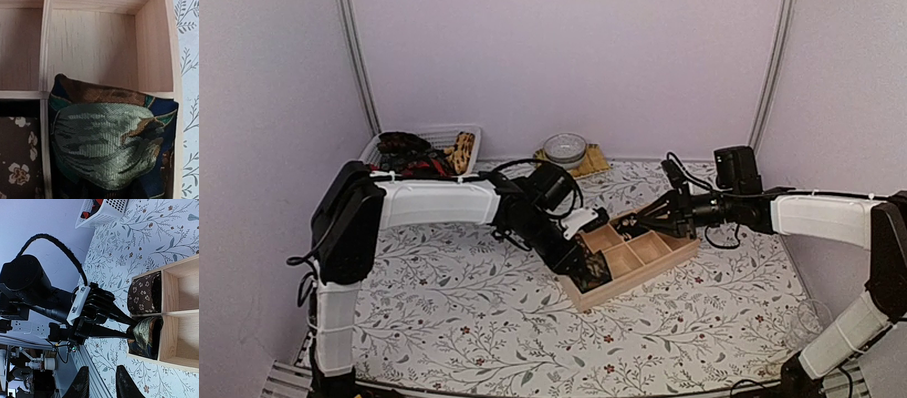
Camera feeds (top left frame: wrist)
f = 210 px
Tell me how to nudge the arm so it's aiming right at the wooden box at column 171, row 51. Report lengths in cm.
3.7 cm right, 5.3 cm up
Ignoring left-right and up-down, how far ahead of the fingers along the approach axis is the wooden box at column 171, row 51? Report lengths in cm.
5.5 cm
